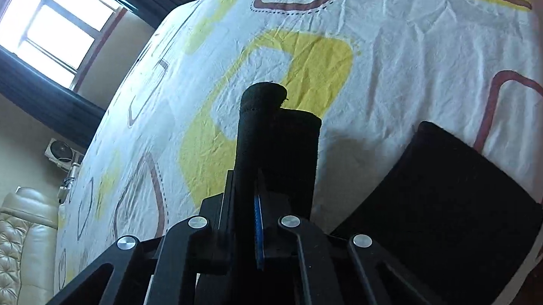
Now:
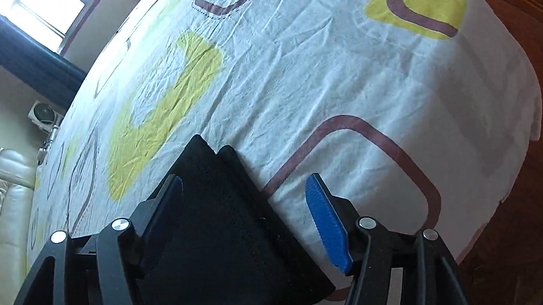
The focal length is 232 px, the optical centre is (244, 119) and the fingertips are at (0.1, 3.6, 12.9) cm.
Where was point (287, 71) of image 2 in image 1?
[439, 45]
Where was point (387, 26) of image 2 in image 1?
[493, 4]
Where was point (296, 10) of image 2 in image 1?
out of view
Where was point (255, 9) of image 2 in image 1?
out of view
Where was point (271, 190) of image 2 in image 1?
[481, 144]
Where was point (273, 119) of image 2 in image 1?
[451, 85]
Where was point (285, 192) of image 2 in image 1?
[493, 142]
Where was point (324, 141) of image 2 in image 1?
[501, 93]
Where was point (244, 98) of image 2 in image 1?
[408, 74]
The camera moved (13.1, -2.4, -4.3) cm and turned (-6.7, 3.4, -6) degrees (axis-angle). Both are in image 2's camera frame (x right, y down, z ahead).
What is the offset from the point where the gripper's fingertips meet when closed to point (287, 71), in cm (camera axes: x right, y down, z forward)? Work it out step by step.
Same point in image 1: (439, 45)
Lens distortion: too large to triangulate
Estimated depth ≈ 18.5 cm
Right of the camera = (x − centre x) × depth / focal length = (287 − 244) × 18.5 / 232 = 3.4 cm
Down from the camera = (y − centre y) × depth / focal length = (71 − 119) × 18.5 / 232 = -3.8 cm
Offset = (right, down, depth) − fingertips = (3.4, -3.8, 18.5) − (0.1, 3.6, 12.9) = (3.3, -7.4, 5.6) cm
Between the fingers? no
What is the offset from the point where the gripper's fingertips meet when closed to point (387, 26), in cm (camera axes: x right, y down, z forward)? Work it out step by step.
Same point in image 1: (493, 4)
Lens distortion: too large to triangulate
Estimated depth ≈ 14.2 cm
Right of the camera ≈ 10.9 cm
Down from the camera ≈ -7.1 cm
Offset = (right, down, depth) − fingertips = (10.9, -7.1, 14.2) − (0.1, 3.6, 12.9) = (10.8, -10.7, 1.3) cm
Between the fingers? no
